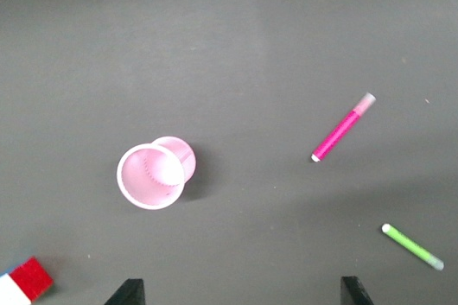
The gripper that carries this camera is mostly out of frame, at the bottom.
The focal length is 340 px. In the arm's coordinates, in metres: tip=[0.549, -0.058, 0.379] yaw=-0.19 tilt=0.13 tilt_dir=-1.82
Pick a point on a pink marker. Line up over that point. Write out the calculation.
Pink marker: pixel (341, 129)
Going straight down, the gripper lands at: (260, 160)
Gap right in the picture ≈ 0.128 m
Gap up in the picture ≈ 0.049 m
Picture right, in the arm's axes = (cos(yaw), sin(yaw)) = (cos(-0.19), sin(-0.19)) = (0.982, -0.189)
Picture up, in the arm's axes = (-sin(yaw), cos(yaw)) = (0.189, 0.982)
Move = gap right × picture right + gap up × picture up = 0.128 × (0.982, -0.189) + 0.049 × (0.189, 0.982) = (0.135, 0.024) m
New position = tip + move = (0.549, -0.058) + (0.135, 0.024) = (0.684, -0.034) m
Distance to move = √(0.135² + 0.024²) = 0.137 m
Lined up to begin with (within 0.02 m)? 0.137 ≥ 0.02, so no
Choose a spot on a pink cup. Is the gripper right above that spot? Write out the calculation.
Pink cup: pixel (155, 174)
Going straight down, the gripper lands at: (260, 160)
Gap right in the picture ≈ -0.170 m
Gap up in the picture ≈ -0.018 m
Picture right, in the arm's axes = (cos(yaw), sin(yaw)) = (cos(-0.19), sin(-0.19)) = (0.982, -0.189)
Picture up, in the arm's axes = (-sin(yaw), cos(yaw)) = (0.189, 0.982)
Move = gap right × picture right + gap up × picture up = -0.170 × (0.982, -0.189) + (-0.018) × (0.189, 0.982) = (-0.170, 0.014) m
New position = tip + move = (0.549, -0.058) + (-0.170, 0.014) = (0.379, -0.044) m
Distance to move = √((-0.170)² + 0.014²) = 0.171 m
Lined up (within 0.02 m)? 0.171 ≥ 0.02, so no
